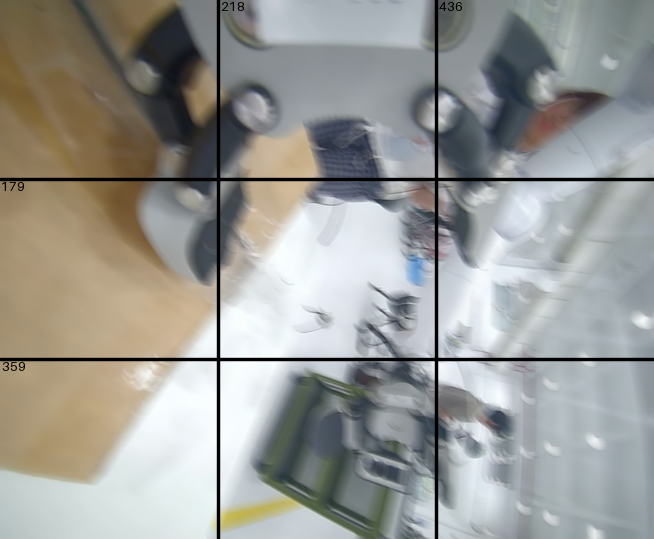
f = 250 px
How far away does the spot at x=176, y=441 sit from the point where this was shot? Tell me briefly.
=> Roughly 272 mm from the viewpoint.
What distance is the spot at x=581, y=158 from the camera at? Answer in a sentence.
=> The camera is 341 mm from the spot at x=581, y=158.
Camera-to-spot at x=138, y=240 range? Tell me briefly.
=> Maybe 93 mm.
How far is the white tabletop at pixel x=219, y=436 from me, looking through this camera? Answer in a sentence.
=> The depth is 332 mm.
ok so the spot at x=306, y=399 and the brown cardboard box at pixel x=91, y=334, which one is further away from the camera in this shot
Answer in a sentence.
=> The spot at x=306, y=399 is further away.
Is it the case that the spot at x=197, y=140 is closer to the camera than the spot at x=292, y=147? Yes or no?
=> Yes
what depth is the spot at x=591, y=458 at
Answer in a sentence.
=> That's 3441 mm.
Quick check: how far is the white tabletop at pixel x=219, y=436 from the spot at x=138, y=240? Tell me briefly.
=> 352 mm or so.
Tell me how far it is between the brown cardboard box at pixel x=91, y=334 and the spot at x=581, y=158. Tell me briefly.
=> Approximately 558 mm.
